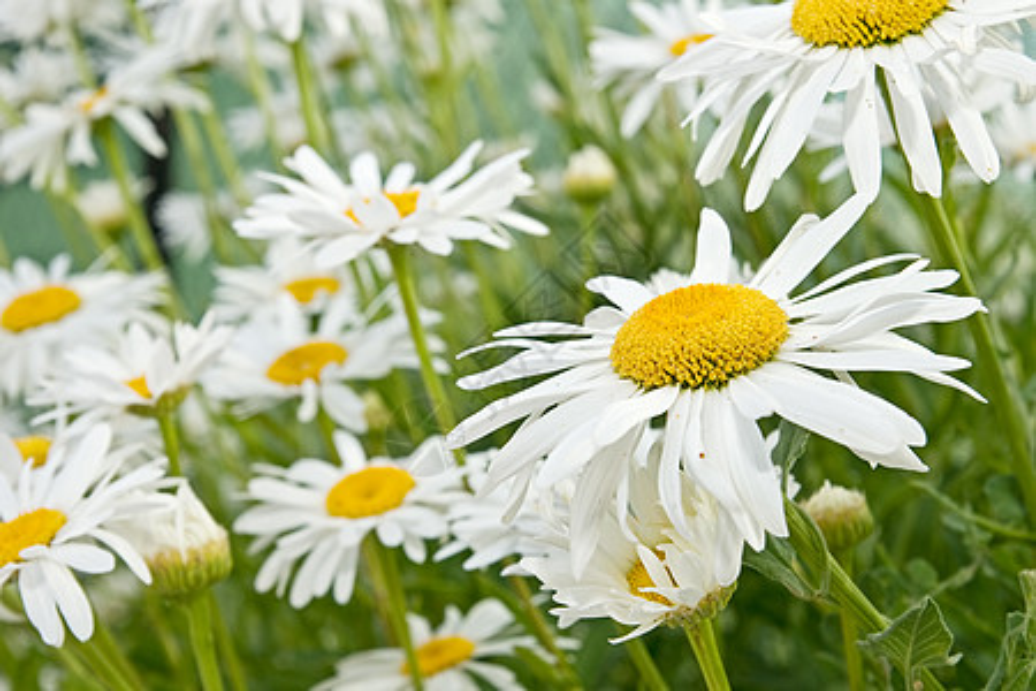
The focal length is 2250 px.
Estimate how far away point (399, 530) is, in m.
0.411
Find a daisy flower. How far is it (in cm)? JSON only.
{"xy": [717, 374], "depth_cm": 31.1}
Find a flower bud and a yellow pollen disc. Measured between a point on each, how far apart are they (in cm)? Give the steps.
Flower bud: pixel (183, 544), depth: about 38.5 cm
Yellow pollen disc: pixel (698, 337), depth: about 31.2 cm
Gap in the image plane: about 9.0 cm
Depth gap = 38.5 - 31.2 = 7.3 cm
Straight-line distance = sqrt(gap in the image plane^2 + depth gap^2) = sqrt(9.0^2 + 7.3^2) = 11.6 cm
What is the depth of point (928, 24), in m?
0.347
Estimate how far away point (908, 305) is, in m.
0.303
